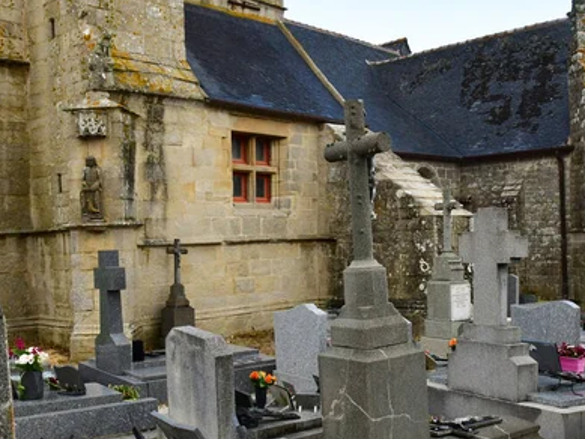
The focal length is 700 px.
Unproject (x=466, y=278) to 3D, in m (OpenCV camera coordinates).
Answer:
(3.58, 1.22, 14.15)

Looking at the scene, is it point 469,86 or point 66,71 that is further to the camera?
point 469,86

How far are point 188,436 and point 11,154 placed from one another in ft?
38.5

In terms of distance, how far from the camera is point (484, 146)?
19.9 meters

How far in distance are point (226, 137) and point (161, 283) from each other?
11.1 ft

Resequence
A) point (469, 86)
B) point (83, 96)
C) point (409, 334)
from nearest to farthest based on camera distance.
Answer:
point (409, 334) → point (83, 96) → point (469, 86)

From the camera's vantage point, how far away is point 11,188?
46.9 feet

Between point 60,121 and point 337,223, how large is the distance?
653 cm

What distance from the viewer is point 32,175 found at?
14.4 meters

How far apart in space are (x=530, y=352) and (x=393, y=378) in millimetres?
3856

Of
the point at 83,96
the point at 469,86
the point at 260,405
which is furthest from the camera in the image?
the point at 469,86

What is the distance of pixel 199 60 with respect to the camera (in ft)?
51.8

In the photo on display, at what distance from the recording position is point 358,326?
5.84 meters

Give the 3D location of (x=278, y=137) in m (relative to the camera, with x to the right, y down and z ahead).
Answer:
(-0.30, -1.86, 16.01)

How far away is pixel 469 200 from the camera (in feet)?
66.1

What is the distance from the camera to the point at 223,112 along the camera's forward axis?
48.4 ft

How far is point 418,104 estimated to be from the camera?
74.3 ft

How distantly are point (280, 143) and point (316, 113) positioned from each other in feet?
4.27

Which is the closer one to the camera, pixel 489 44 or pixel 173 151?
pixel 173 151

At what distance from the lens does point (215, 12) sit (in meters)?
18.5

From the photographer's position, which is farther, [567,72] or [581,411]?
[567,72]

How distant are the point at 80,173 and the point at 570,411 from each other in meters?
9.11

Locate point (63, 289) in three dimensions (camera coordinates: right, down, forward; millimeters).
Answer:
(-4272, 1315, 13274)
